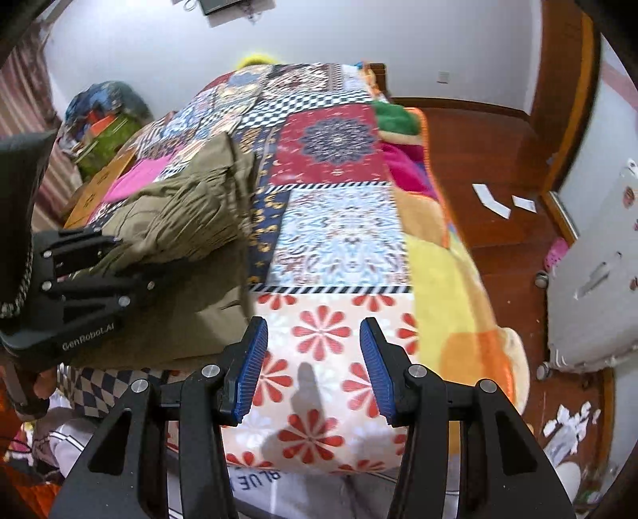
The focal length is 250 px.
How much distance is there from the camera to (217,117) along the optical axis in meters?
0.573

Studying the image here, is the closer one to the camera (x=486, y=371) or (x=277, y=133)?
(x=486, y=371)

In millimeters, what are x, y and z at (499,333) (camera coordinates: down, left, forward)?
(58, -160, 160)

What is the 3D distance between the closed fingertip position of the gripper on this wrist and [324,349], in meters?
0.041

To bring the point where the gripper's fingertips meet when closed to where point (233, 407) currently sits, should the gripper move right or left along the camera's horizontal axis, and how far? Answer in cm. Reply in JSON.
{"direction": "left", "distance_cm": 2.5}

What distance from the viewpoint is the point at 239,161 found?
295mm

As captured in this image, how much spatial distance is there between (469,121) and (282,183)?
168.0 cm

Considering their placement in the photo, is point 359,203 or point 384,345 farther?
point 359,203

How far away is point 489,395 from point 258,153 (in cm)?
38.0

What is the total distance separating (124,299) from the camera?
4.29 inches

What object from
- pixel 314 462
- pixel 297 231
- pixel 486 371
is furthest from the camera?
pixel 297 231

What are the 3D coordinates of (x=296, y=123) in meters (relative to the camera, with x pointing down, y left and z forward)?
(-0.239, 0.026, 0.370)

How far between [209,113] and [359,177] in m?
0.577

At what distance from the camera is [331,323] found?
0.574ft

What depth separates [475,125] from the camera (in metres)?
1.189

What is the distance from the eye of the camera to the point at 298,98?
41.8 cm

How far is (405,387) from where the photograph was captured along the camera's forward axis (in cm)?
7.0

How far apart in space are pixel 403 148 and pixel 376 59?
137.3cm

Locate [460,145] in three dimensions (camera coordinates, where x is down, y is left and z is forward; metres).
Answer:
(-0.679, -0.841, 1.095)

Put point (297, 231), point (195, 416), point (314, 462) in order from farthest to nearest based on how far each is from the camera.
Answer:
1. point (297, 231)
2. point (314, 462)
3. point (195, 416)

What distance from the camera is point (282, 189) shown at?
0.303m

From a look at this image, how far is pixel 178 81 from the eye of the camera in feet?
3.765

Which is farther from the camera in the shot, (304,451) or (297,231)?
(297,231)

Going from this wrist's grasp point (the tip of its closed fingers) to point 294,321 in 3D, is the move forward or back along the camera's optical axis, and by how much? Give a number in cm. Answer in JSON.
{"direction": "forward", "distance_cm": 5.1}

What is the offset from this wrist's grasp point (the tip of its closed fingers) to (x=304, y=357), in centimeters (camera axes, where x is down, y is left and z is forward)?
(2.7, 0.7, 3.3)

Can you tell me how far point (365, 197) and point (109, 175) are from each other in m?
1.047

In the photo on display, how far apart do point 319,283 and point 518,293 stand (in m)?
0.862
